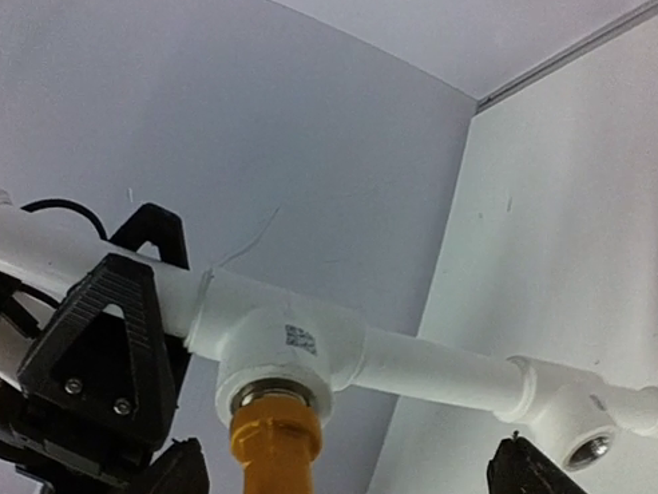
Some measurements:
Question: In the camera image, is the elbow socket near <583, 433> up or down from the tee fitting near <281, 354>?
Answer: Down.

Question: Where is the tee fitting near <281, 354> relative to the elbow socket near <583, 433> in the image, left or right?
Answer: Left.

